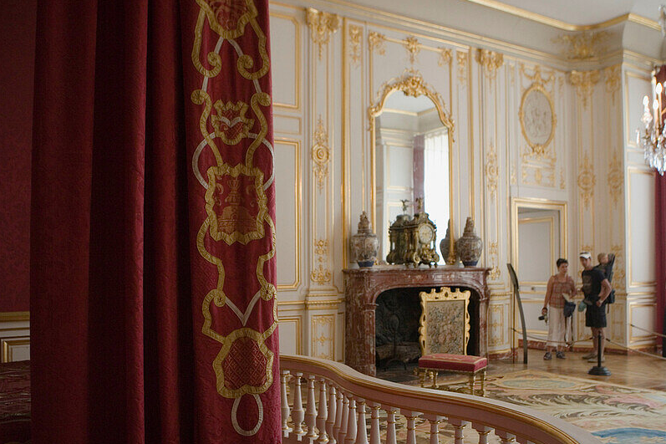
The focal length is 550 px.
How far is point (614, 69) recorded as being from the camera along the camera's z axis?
28.0ft

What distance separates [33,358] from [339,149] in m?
5.49

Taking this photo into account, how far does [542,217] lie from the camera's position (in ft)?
29.1

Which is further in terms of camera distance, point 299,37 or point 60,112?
point 299,37

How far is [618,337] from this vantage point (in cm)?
829

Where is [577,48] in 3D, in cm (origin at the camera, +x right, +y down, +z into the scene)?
(381, -271, 873)

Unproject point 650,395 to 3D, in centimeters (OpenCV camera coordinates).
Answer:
(324, 178, 551)

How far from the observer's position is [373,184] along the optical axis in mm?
6859

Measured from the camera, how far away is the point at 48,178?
1443 mm

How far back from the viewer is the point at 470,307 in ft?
24.0

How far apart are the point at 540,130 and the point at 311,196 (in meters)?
4.15

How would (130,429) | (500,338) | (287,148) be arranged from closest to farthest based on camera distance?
1. (130,429)
2. (287,148)
3. (500,338)

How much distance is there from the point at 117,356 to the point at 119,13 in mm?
970

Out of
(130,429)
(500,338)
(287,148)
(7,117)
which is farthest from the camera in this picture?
(500,338)

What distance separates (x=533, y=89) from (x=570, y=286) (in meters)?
3.08

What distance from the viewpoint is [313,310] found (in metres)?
6.29

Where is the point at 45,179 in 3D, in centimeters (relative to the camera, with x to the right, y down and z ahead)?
(-74, -11, 144)

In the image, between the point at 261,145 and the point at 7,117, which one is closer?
the point at 261,145

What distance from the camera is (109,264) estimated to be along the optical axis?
1.55 m

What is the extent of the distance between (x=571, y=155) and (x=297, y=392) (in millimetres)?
7017

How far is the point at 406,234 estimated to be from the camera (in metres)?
6.83

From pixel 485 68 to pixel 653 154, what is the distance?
8.99ft
